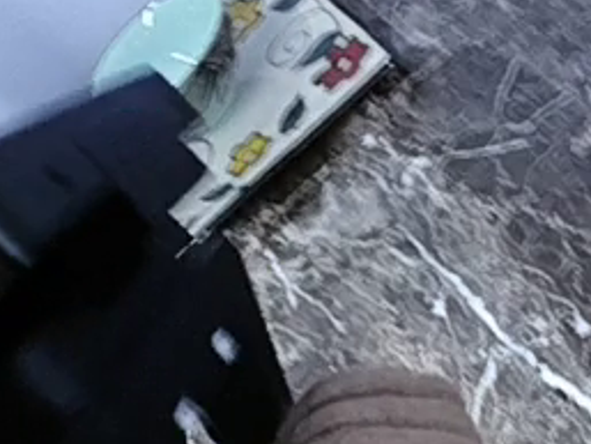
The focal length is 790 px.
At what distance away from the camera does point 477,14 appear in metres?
0.45

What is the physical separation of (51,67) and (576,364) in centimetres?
47.7

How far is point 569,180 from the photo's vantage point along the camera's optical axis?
0.35 metres

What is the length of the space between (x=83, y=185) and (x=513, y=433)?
261mm

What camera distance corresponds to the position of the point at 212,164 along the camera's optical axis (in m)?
0.51

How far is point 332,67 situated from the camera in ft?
1.58

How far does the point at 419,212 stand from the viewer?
398 millimetres

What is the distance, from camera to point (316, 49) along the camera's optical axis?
0.50 meters

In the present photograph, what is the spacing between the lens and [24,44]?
595mm

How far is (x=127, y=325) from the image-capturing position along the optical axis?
0.335 feet

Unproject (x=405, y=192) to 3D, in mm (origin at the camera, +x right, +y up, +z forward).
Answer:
(58, 16, 410)

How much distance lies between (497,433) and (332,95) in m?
0.23

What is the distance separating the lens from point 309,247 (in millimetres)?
431

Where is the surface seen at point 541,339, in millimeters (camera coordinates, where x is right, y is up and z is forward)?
(104, -50, 320)

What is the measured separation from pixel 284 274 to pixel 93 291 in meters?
0.33

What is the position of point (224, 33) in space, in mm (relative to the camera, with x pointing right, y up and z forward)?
(-45, 117, 481)
